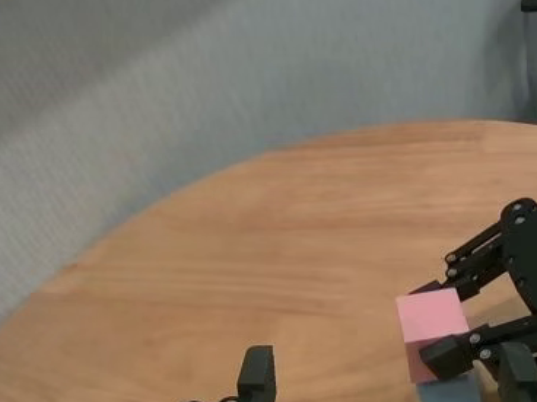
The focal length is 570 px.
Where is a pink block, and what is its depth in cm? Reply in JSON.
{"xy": [431, 315], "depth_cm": 26.9}
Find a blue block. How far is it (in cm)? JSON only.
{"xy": [453, 399], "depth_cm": 28.7}
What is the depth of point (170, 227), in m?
0.503
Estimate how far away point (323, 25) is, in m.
0.739
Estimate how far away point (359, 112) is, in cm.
84.0
